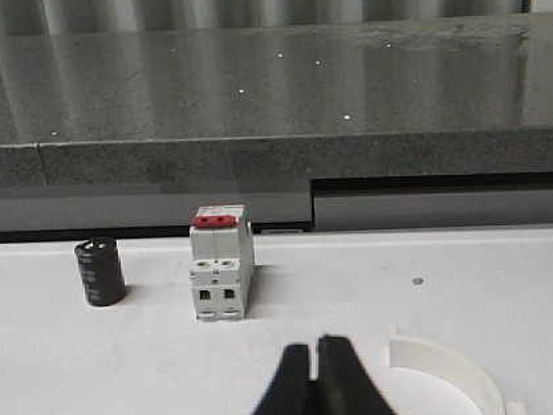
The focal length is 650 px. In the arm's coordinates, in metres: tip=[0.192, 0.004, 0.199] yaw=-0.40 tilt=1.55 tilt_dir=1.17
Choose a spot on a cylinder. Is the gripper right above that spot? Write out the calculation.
Cylinder: at (98, 261)
Where the gripper would land: below the image
Offset right in the image ~ -0.168 m
Offset up in the image ~ 0.341 m
Image right, in the arm's axes = (cos(yaw), sin(yaw)) = (cos(-0.40), sin(-0.40)) = (0.921, -0.389)
Image up, in the arm's axes = (-sin(yaw), cos(yaw)) = (0.389, 0.921)
Move = offset right * image right + offset up * image up = -0.168 * (0.921, -0.389) + 0.341 * (0.389, 0.921) = (-0.022, 0.379) m
New position = tip + move = (0.192, 0.004) + (-0.022, 0.379) = (0.170, 0.383) m
Length of the move = sqrt((-0.022)**2 + 0.379**2) = 0.380 m
Lined up (within 0.02 m)? 0.380 >= 0.02, so no
